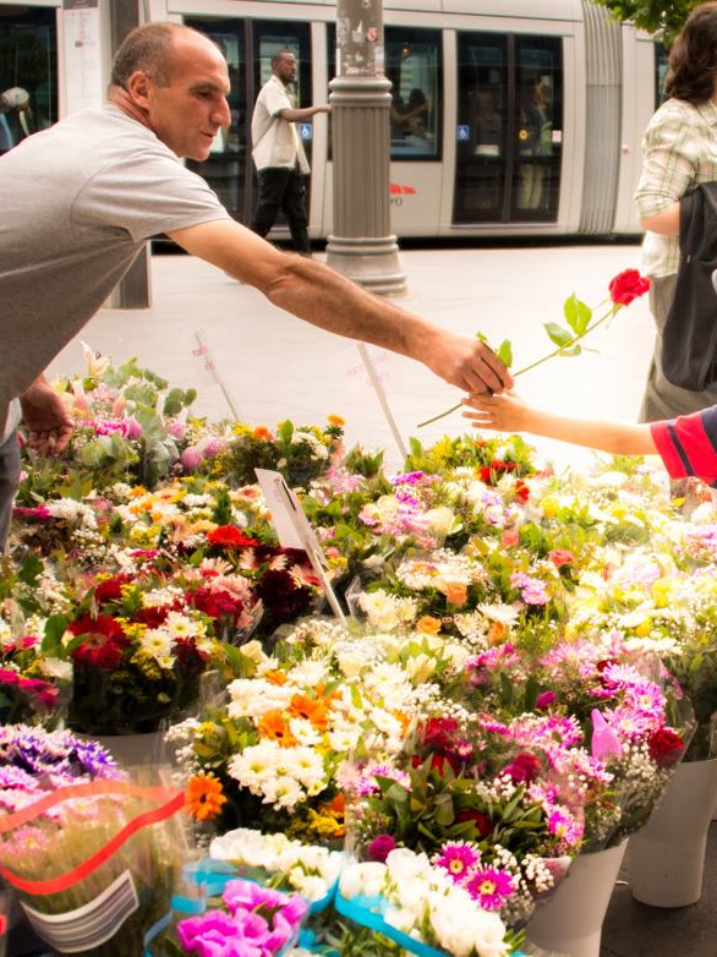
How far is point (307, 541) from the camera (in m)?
3.119
